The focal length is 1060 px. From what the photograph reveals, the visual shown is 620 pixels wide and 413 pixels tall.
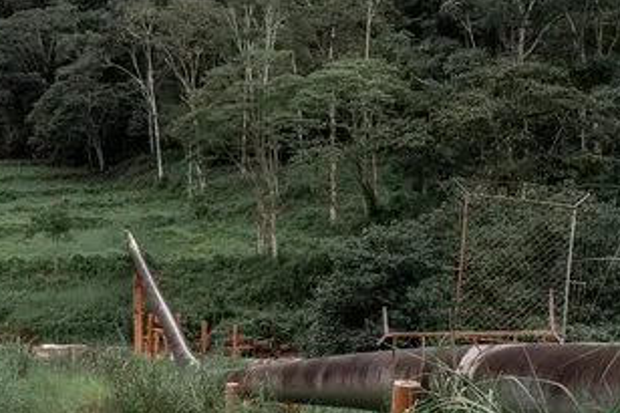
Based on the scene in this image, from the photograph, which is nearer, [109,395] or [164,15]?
[109,395]

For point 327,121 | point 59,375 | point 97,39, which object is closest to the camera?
point 59,375

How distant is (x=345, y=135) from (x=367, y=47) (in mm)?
2708

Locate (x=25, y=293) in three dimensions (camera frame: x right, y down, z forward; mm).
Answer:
(-7567, 2301, 28032)

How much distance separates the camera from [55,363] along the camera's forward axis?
9901mm

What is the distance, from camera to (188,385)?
21.2 feet

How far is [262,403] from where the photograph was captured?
550 cm

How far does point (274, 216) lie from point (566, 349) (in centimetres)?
2480

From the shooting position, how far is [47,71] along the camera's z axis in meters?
47.1

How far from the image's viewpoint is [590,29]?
27.0 meters

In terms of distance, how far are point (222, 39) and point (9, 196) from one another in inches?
406

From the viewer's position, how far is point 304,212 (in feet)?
100

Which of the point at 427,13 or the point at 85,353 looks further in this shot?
the point at 427,13

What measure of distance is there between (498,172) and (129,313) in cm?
1016

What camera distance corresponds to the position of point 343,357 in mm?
5208

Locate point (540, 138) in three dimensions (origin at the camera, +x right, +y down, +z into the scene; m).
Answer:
(4.67, -1.37, 21.89)

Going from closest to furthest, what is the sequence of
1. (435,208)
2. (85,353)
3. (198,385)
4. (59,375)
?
(198,385) → (59,375) → (85,353) → (435,208)

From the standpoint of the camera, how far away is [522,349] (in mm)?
3462

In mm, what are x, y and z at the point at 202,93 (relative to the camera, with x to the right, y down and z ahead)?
(-3092, -3201, 30763)

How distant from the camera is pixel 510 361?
3494 mm

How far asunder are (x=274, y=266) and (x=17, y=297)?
6831 mm

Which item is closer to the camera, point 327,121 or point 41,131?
point 327,121

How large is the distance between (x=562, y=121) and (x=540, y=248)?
6.57 metres
